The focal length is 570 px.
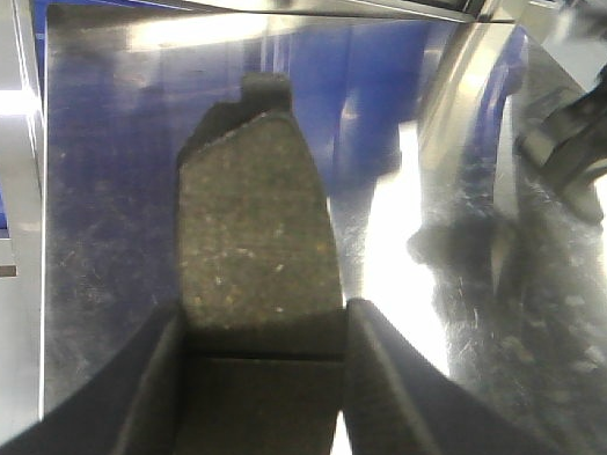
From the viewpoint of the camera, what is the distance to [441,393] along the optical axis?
0.083m

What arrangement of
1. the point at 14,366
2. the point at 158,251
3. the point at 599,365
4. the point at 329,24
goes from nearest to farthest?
the point at 158,251 → the point at 599,365 → the point at 329,24 → the point at 14,366

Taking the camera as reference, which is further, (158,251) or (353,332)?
(158,251)

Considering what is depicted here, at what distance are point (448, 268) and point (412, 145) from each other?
0.148 meters

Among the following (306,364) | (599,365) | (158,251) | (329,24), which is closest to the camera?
(306,364)

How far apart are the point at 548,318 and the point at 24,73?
1.842 ft

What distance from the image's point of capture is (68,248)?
0.379 m

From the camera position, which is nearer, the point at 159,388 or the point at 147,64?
the point at 159,388

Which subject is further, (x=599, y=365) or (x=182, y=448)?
(x=599, y=365)

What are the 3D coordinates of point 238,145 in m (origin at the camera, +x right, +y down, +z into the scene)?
(-0.013, -0.016, 0.111)

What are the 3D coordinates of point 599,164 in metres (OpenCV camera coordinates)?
(0.226, -0.049, 0.456)

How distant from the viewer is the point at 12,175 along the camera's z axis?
2.273 feet

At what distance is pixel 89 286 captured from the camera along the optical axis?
1.191 feet

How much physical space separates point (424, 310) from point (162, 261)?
0.619 ft

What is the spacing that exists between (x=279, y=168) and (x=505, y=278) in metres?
0.390

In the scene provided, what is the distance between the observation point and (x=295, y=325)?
0.114 meters

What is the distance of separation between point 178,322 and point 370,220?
36.8 cm

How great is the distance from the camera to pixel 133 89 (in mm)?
508

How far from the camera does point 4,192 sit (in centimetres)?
70.8

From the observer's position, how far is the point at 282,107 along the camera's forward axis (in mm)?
111

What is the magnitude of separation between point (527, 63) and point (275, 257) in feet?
2.306

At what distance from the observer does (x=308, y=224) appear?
11.2 cm

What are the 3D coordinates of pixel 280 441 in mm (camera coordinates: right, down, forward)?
(-5, 44, 120)
